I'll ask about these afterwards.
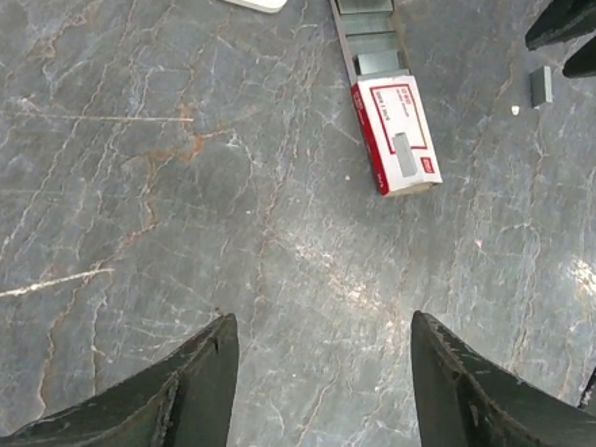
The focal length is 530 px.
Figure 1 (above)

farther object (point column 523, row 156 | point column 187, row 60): point column 523, row 156
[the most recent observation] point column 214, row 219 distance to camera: 28.8 cm
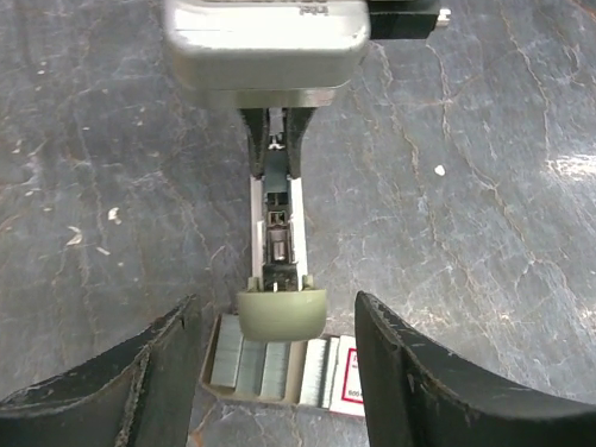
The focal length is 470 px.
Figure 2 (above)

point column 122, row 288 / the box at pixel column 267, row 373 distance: 9.2 cm
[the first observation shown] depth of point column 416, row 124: 31.5 cm
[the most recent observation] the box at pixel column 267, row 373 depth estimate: 23.7 cm
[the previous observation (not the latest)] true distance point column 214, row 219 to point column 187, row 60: 8.7 cm
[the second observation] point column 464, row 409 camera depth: 5.9 cm
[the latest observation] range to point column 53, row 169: 27.7 cm
